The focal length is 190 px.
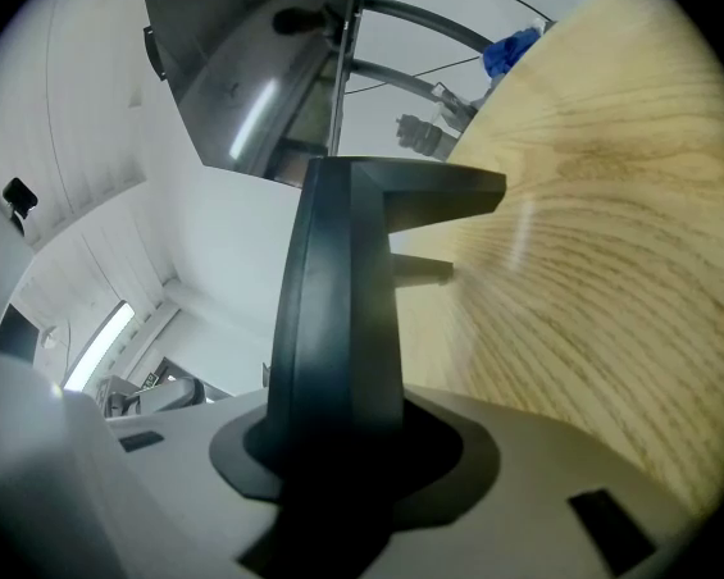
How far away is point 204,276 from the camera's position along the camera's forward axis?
1.565 m

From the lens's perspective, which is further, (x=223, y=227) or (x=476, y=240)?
(x=223, y=227)

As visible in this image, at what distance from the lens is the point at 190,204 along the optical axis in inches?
40.88

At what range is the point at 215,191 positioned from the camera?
95.9 cm

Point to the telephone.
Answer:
(332, 293)

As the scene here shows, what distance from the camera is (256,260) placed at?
1.300m

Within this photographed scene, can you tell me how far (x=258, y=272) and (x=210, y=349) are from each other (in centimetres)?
127.4

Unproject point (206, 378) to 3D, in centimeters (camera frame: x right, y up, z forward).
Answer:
(-171.1, -100.9, 167.2)

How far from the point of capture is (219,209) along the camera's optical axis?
1.045 meters

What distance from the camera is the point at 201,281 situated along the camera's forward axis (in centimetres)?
163.1

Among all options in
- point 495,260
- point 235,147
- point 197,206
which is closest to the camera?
point 495,260

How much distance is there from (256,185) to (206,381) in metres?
2.113

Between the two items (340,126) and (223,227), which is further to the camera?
(223,227)

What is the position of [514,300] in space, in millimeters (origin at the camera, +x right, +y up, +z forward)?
(77, -6, 83)

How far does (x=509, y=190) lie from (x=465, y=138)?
166 millimetres

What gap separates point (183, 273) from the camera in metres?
1.611

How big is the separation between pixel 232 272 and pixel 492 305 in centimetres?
178.7

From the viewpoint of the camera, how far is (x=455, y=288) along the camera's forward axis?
0.141 m
